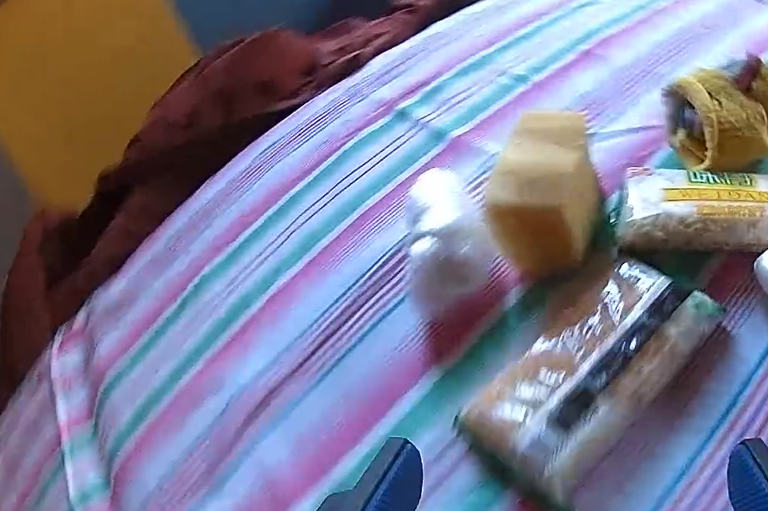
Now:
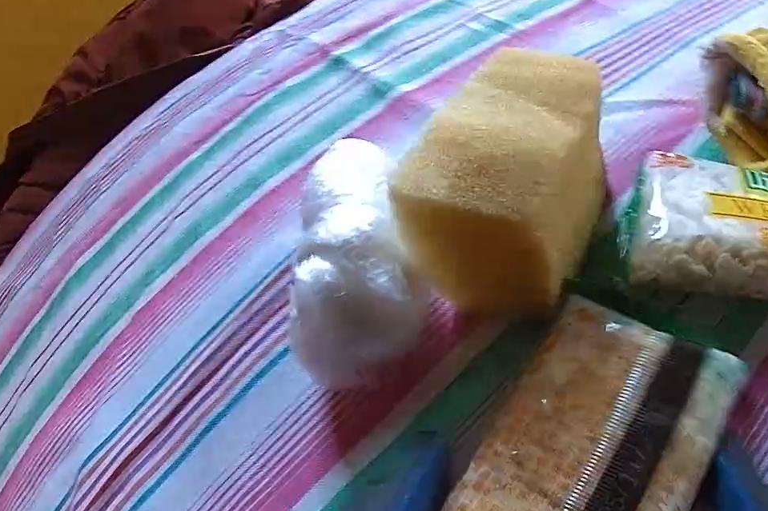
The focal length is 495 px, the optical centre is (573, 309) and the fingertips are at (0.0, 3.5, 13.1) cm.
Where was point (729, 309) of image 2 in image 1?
[684, 256]
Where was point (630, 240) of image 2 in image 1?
[616, 221]
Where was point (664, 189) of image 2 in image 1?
[635, 190]
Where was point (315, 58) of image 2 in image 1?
[383, 111]
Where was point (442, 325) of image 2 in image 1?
[502, 279]
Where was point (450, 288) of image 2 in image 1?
[506, 253]
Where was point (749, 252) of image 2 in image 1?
[690, 220]
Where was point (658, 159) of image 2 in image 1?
[631, 172]
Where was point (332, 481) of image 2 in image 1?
[430, 379]
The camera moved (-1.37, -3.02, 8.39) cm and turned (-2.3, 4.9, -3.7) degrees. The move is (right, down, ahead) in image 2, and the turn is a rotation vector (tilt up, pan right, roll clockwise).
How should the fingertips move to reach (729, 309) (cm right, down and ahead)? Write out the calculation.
Same point in image 1: (684, 256)
Lens distortion: small
With the camera's turn undone = (684, 256) rotated by (2.3, -4.9, 3.7) degrees = (644, 243)
Disparity in x = 644 - 729 = -85 px
Pixels from centre = 644 - 573 = 71 px
Depth = (focal length · move right - pixels from centre · move ahead) / disparity = (495 · (-1.37) - 71 · 8.39) / (-85) = (-678.15 - 595.69) / (-85) = -1273.84 / (-85) = 15.0 cm
Right of the camera ≈ 4.9 cm
Down from the camera ≈ 0.0 cm
Offset = (right, down, depth) - fingertips = (4.9, 0.0, 15.0) - (0.0, 3.5, 13.1) = (4.9, -3.5, 1.9) cm
Between the fingers? no
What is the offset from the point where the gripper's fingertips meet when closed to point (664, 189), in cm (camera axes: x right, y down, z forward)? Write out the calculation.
Same point in image 1: (635, 190)
Lens distortion: small
With the camera's turn undone = (635, 190) rotated by (2.3, -4.9, 3.7) degrees = (601, 173)
Disparity in x = 601 - 664 = -63 px
Pixels from centre = 601 - 573 = 28 px
Depth = (focal length · move right - pixels from centre · move ahead) / disparity = (495 · (-1.37) - 28 · 8.39) / (-63) = (-678.15 - 234.92) / (-63) = -913.07 / (-63) = 14.5 cm
Right of the camera = (x - centre x) · depth / focal length = (664 - 573) · 14.5 / 495 = 2.7 cm
Down from the camera = (y - centre y) · depth / focal length = (189 - 309) · 14.5 / 495 = -3.5 cm
Offset = (right, down, depth) - fingertips = (2.7, -3.5, 14.5) - (0.0, 3.5, 13.1) = (2.7, -7.0, 1.4) cm
Between the fingers? no
